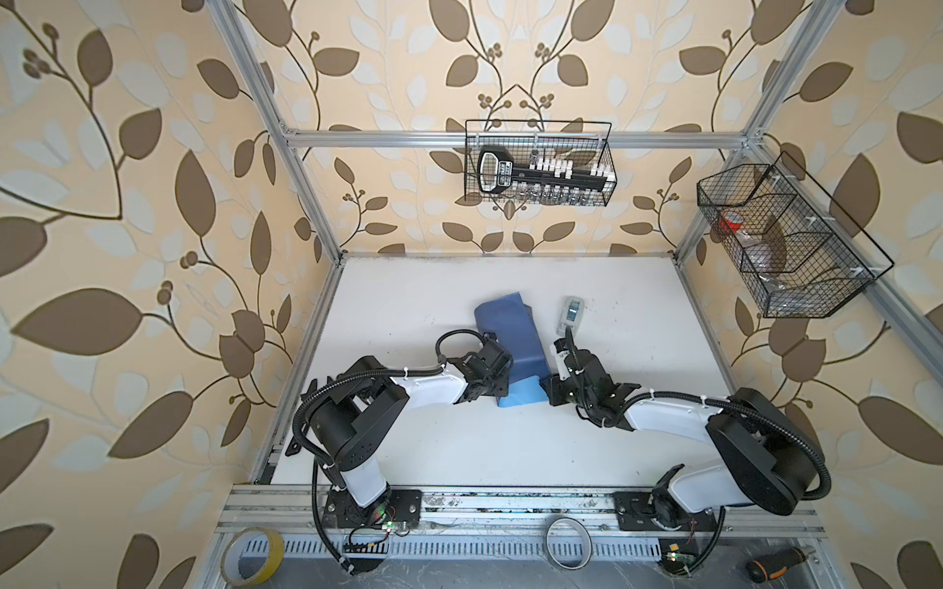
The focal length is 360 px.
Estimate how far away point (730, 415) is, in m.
0.49
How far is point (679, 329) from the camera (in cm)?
104.9
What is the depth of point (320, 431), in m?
0.48
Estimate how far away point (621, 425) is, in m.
0.66
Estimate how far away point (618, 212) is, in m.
1.13
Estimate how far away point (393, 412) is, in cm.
46.7
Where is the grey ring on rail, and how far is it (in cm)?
(568, 543), 72.2 cm
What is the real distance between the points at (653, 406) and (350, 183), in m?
0.96
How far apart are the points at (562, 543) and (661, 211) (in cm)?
94.0
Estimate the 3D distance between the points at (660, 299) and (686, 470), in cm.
58.2
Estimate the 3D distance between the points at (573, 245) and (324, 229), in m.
0.82
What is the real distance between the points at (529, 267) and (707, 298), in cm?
57.3
